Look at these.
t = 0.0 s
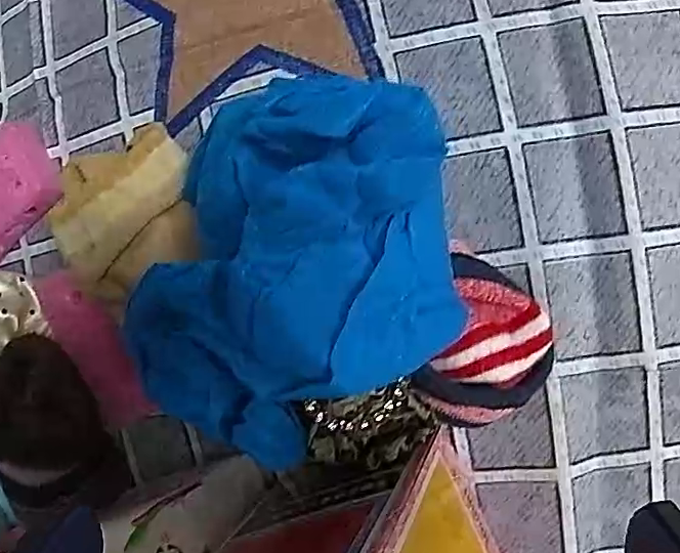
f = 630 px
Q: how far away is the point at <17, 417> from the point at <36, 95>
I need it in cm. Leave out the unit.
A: 16.1
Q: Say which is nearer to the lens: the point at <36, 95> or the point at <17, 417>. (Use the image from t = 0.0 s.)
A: point at <17, 417>
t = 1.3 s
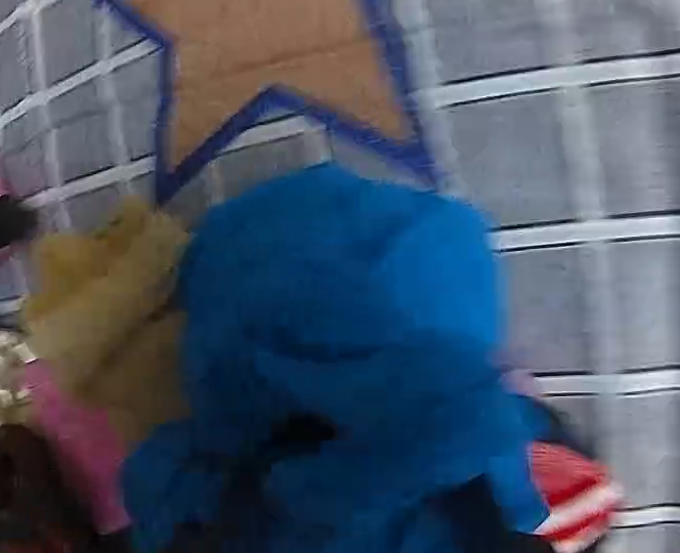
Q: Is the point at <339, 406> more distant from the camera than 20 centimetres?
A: nope
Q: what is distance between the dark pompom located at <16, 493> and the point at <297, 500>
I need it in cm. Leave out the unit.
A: 11.4
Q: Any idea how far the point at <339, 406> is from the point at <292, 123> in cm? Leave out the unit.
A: 9.9
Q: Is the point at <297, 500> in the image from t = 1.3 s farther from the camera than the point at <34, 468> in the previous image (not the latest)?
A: nope
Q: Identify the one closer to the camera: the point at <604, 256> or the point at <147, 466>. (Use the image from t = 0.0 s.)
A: point at <604, 256>
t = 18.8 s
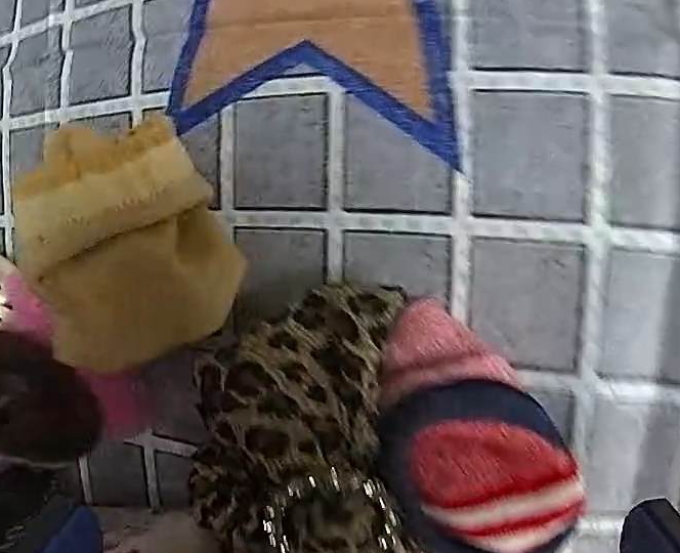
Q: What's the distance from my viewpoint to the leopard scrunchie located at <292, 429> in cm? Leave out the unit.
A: 14.6
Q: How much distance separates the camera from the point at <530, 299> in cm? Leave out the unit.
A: 17.0
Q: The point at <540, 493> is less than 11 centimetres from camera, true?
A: nope
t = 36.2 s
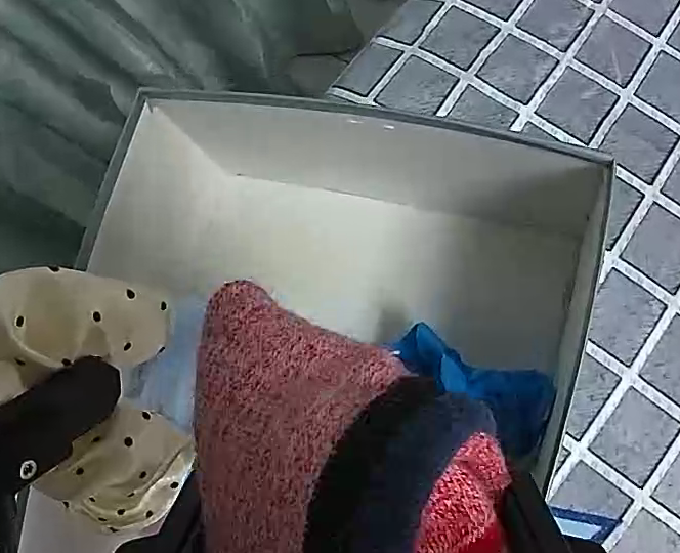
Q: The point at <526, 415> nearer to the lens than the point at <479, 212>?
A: yep
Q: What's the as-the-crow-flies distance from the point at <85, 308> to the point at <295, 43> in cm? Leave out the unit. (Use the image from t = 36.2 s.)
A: 88.9
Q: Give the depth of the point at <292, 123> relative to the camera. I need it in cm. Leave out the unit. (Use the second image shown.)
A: 18.8
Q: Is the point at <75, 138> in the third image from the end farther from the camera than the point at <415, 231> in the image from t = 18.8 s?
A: yep
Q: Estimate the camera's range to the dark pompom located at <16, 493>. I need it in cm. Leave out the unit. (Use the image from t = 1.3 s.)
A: 17.3
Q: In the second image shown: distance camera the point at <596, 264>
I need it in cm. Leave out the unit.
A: 15.8
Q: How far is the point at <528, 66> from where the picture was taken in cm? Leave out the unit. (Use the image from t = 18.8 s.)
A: 16.3
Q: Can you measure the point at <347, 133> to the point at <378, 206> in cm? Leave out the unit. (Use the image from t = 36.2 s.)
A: 7.0
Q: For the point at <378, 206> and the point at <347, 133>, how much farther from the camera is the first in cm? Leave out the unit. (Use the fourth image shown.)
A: 6.4
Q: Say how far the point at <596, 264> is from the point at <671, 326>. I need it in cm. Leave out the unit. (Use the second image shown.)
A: 2.7
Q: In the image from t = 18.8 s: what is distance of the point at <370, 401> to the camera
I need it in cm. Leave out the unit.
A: 14.4
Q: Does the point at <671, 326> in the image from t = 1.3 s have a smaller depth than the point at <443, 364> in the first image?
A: yep
